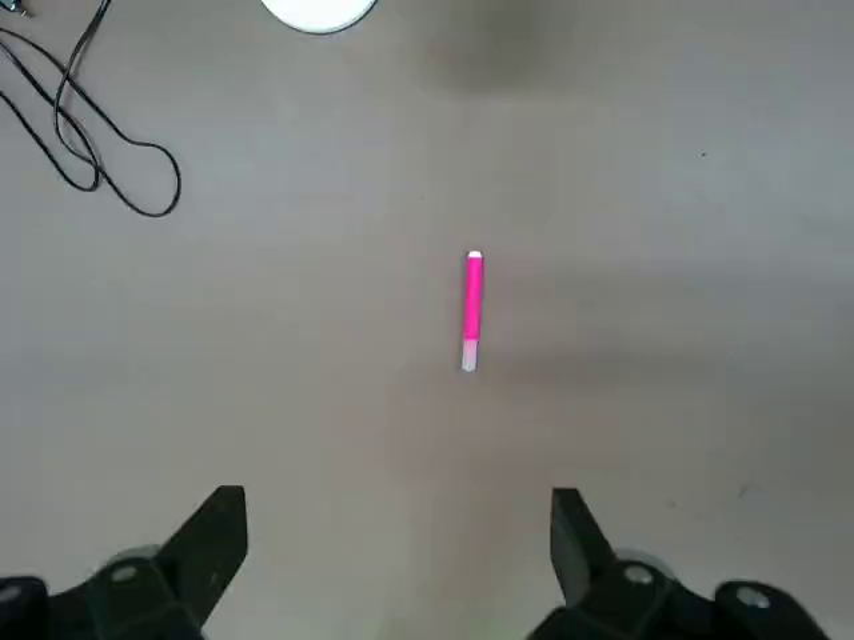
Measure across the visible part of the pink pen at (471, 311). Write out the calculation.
Actual size ≈ 13.5 cm
Edge pixels: (469, 371), (474, 251)
Size in the image = √((474 − 469)² + (371 − 251)²) = 120 px
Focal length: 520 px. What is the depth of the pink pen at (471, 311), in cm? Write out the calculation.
Distance = focal length × actual size ÷ size in the image = 520 × 13.5 ÷ 120 = 58.5 cm
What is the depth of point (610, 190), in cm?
55.5
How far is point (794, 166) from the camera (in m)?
0.547
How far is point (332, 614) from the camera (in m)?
0.665
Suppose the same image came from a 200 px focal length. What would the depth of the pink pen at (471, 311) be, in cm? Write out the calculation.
Distance = focal length × actual size ÷ size in the image = 200 × 13.5 ÷ 120 = 22.5 cm
